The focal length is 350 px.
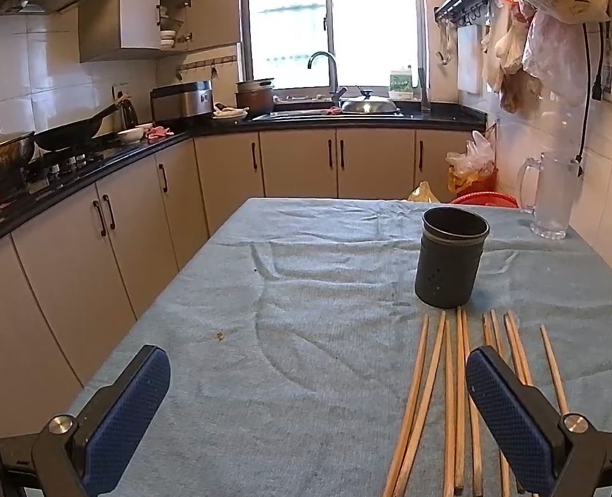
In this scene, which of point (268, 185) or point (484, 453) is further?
point (268, 185)

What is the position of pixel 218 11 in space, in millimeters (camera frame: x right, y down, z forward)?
(-575, -1508, 1807)

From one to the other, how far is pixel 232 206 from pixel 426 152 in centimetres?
101.4

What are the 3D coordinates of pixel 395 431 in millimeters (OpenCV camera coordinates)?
(73, 152, 255)

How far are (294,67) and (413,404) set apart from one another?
7.275 ft

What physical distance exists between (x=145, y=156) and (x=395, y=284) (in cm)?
122.1

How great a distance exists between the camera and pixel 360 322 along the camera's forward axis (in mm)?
387

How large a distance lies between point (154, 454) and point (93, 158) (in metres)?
1.302

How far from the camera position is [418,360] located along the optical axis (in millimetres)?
324

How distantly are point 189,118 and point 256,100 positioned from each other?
16.38 inches

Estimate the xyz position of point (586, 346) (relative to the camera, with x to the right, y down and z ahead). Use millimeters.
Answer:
(325, 115, 299)

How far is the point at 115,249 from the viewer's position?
1138mm

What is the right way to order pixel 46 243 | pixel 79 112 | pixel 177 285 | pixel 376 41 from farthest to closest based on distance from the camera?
pixel 376 41
pixel 79 112
pixel 46 243
pixel 177 285

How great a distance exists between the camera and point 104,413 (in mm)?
70

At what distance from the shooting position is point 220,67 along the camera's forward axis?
1983 millimetres

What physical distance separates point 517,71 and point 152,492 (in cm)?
132.8

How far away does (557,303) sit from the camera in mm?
377

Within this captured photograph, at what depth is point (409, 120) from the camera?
1.471 metres

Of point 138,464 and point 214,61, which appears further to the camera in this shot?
point 214,61

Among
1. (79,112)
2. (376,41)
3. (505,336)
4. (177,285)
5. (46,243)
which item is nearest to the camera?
(505,336)

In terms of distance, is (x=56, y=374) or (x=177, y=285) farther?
(x=56, y=374)

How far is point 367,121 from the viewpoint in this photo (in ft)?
4.952

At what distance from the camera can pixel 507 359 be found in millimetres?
309
